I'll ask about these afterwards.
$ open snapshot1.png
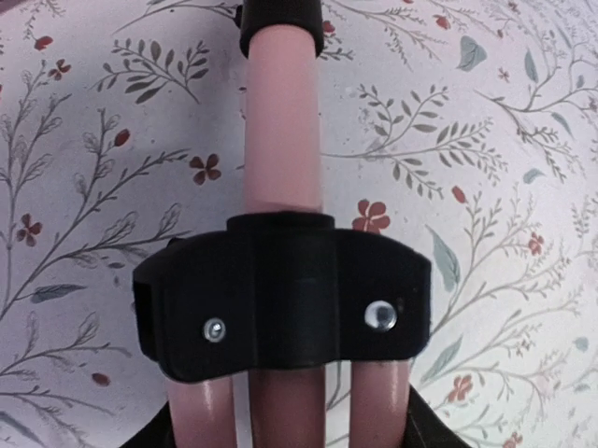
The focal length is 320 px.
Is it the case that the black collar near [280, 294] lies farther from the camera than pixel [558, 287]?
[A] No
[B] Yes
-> [A] No
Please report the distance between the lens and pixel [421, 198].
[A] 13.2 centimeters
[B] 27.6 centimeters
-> [A] 13.2 centimeters
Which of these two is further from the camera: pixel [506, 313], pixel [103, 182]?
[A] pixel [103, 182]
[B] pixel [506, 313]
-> [B] pixel [506, 313]
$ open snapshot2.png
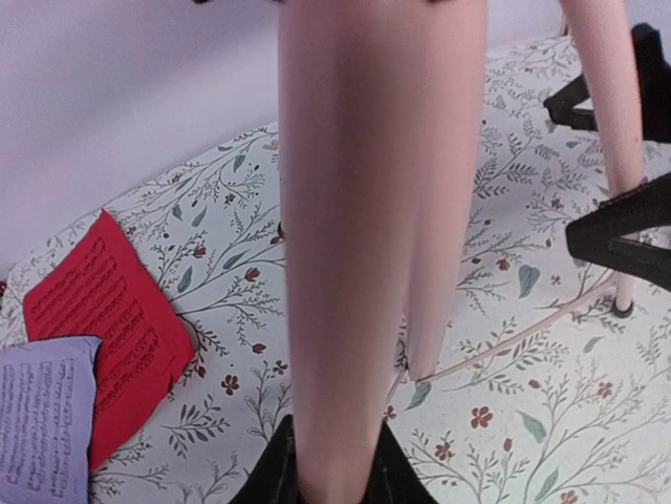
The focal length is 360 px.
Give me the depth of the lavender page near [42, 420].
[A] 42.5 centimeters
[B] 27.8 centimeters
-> [B] 27.8 centimeters
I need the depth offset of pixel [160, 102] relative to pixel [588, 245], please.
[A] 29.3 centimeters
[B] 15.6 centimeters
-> [A] 29.3 centimeters
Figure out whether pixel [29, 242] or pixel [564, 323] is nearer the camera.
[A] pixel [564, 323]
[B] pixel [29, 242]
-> [A] pixel [564, 323]
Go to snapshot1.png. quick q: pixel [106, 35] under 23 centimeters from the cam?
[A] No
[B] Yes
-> [B] Yes
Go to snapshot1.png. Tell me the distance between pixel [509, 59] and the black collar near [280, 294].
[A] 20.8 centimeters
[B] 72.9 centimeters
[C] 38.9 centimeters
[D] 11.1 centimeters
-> [A] 20.8 centimeters
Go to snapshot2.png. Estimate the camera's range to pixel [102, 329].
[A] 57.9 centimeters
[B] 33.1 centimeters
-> [B] 33.1 centimeters
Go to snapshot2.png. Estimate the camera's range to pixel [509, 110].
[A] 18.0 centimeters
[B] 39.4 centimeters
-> [B] 39.4 centimeters
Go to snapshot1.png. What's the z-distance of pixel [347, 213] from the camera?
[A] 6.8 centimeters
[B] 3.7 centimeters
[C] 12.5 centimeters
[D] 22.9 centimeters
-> [C] 12.5 centimeters
